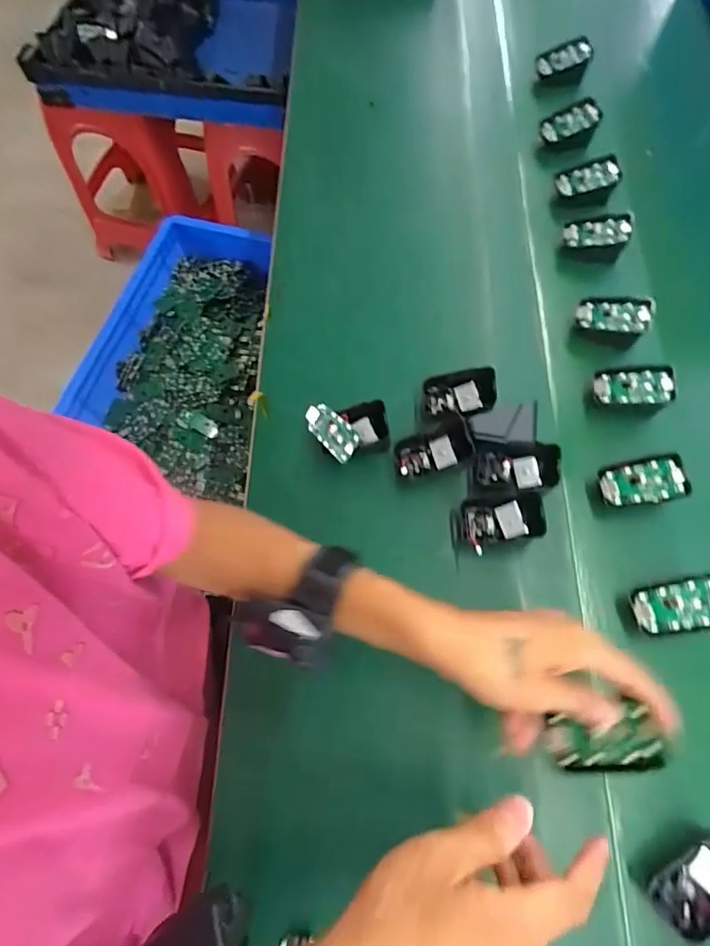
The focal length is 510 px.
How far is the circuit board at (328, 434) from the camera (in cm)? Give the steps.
Edge pixels: (308, 407), (354, 453)
True size ≈ 6.0 cm
Size in pixels = √((354 - 308)² + (453 - 407)²) = 65 px
Distance from the camera = focal length · true size / size in pixels = 510 · 6.0 / 65 = 47.1 cm
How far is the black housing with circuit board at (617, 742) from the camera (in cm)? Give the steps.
Edge pixels: (543, 743), (666, 739)
True size ≈ 7.9 cm
Size in pixels = √((666 - 543)² + (743 - 739)²) = 123 px
Distance from the camera = focal length · true size / size in pixels = 510 · 7.9 / 123 = 32.8 cm
